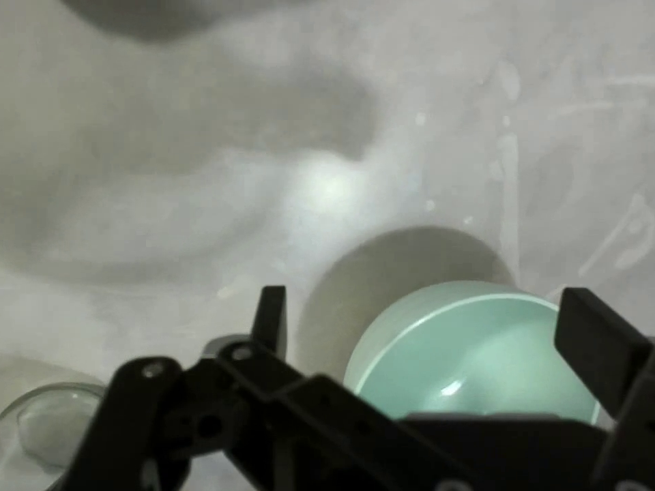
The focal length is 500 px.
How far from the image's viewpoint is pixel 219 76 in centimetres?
26.2

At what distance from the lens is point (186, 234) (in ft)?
0.93

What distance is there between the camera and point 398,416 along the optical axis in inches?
13.01

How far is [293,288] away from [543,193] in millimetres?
169

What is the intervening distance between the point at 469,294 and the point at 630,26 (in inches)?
7.53

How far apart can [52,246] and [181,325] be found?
8.2cm

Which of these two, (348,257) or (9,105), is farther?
(348,257)

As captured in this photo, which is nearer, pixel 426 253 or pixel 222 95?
pixel 222 95

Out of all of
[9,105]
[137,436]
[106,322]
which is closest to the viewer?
[137,436]

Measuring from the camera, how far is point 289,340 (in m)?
0.32

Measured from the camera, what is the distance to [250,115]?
271mm

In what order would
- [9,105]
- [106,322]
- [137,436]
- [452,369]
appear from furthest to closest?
[452,369]
[106,322]
[9,105]
[137,436]

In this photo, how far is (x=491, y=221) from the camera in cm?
31.7

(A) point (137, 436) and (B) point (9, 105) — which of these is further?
(B) point (9, 105)

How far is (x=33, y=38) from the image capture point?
243 millimetres

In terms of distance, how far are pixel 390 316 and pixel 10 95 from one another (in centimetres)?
22.8

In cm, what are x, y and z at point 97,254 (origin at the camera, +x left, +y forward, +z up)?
(12.8, 27.9, -0.5)

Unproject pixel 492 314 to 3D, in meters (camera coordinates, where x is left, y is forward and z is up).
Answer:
(-0.103, 0.311, -0.043)

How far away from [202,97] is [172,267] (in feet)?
0.32

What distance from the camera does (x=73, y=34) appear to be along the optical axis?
0.24 meters

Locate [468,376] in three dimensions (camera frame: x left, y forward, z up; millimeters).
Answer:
(-96, 338, -89)

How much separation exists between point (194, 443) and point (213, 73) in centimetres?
20.2

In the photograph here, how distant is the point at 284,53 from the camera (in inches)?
10.40
